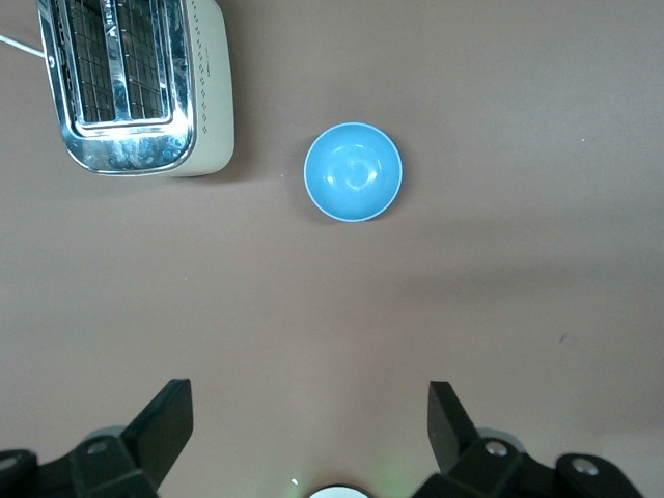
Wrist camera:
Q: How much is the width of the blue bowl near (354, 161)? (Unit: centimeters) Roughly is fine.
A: 14
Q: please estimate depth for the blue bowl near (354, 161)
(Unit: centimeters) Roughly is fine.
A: 59
